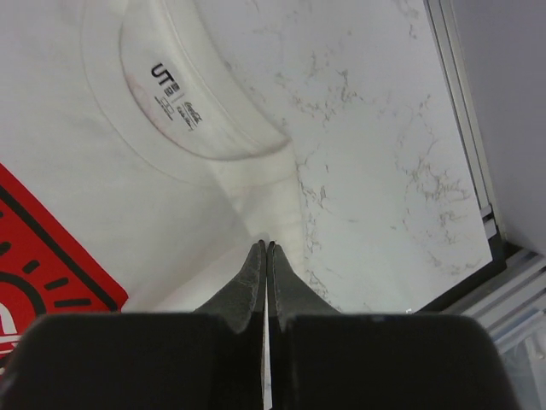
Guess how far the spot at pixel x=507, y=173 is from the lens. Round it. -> 37 centimetres
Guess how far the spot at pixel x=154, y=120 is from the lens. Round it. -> 24 centimetres
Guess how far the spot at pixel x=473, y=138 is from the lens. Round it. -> 34 centimetres
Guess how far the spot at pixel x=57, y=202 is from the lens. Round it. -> 23 centimetres
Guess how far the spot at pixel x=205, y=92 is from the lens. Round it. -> 24 centimetres
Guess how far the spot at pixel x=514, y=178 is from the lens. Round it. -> 36 centimetres
